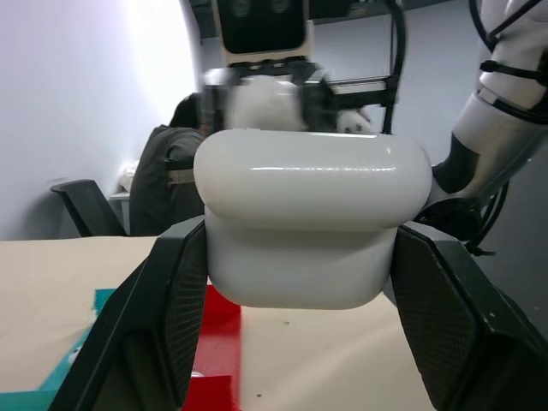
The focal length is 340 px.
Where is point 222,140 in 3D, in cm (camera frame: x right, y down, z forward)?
(-1.2, -1.5, 8.0)

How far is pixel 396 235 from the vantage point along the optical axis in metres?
0.088

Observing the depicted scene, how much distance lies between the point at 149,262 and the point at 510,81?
308 millimetres

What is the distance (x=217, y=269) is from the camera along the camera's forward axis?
89mm

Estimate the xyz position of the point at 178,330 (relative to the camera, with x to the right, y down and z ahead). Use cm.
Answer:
(-1.9, 2.5, 6.7)

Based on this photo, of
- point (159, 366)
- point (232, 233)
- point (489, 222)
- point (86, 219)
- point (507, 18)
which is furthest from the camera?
point (86, 219)

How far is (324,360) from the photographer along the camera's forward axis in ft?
1.033

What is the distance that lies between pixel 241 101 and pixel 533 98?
9.71 inches

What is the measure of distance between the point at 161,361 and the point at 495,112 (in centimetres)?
31.8

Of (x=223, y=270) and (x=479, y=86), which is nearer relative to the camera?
(x=223, y=270)

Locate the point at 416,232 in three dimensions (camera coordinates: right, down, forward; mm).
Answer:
(35, 7, 83)

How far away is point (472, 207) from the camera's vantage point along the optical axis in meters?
0.327

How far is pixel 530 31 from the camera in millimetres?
245

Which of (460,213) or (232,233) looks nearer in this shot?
(232,233)

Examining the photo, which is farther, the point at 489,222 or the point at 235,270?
the point at 489,222

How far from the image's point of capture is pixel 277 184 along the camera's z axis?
2.87 inches

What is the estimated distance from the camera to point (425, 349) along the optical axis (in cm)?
7.4

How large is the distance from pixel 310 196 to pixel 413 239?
0.029 m

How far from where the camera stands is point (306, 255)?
8.4 cm

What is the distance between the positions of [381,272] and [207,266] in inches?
1.81

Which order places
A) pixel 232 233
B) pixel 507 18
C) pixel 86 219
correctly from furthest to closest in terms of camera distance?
1. pixel 86 219
2. pixel 507 18
3. pixel 232 233

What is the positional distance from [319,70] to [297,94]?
3.0 cm

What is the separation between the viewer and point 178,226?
90mm
